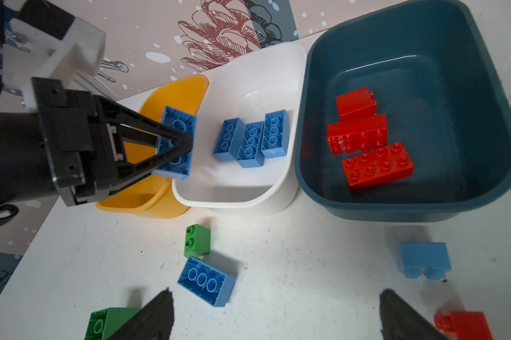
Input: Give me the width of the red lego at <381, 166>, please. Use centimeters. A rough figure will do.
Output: Probably around 4 cm.
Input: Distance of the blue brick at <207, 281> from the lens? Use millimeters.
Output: Somewhere near 237 mm.
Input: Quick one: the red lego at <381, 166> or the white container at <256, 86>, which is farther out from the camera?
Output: It's the white container.
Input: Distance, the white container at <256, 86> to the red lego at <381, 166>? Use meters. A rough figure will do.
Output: Somewhere around 0.25 m.
